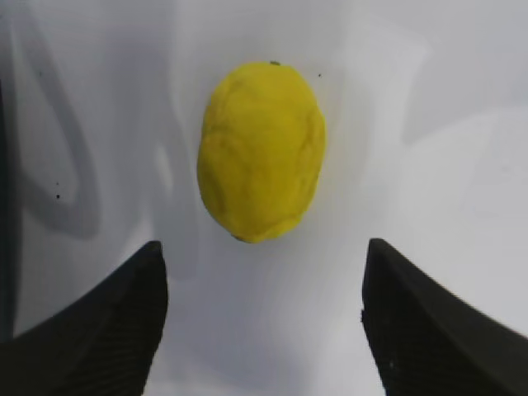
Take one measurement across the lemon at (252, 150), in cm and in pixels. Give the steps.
True size ≈ 4.9 cm
Endpoints: (200, 142), (323, 161)
Size in pixels = sqrt((323 - 200)^2 + (161 - 142)^2) = 124 px
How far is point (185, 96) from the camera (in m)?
0.189
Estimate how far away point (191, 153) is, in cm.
19.3
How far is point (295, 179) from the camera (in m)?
0.146
